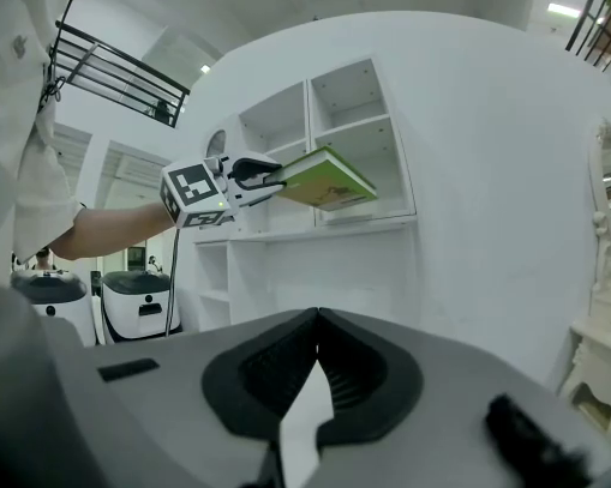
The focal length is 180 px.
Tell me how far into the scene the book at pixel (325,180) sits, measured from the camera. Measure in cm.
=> I'd say 32.9 centimeters.
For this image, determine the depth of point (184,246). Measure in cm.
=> Looks like 142.7 centimeters.
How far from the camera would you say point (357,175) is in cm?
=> Estimated at 34.8 centimeters.
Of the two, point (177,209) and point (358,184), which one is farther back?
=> Point (358,184) lies farther out.
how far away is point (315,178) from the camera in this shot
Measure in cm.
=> That's 31.5 centimeters.
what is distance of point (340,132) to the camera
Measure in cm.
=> 52.0 centimeters from the camera.
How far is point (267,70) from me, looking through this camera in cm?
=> It's about 106.2 centimeters away.
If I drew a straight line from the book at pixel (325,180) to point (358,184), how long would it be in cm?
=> I'd say 7.6 centimeters.
